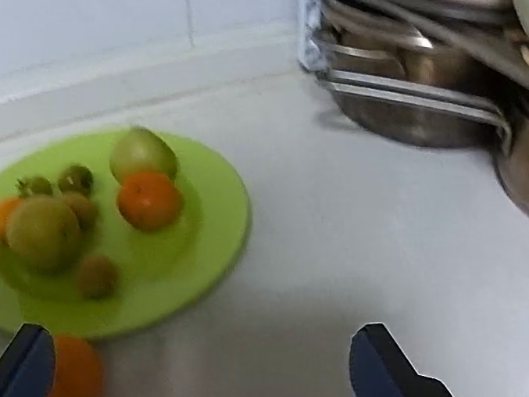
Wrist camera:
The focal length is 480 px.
the small orange at (149, 200) width, estimated (centimetres): 4.1
range the small orange at (149, 200) to the lime green plate at (166, 267) (centimetres): 4.7
the small orange at (149, 200) camera range (centimetres): 32.0
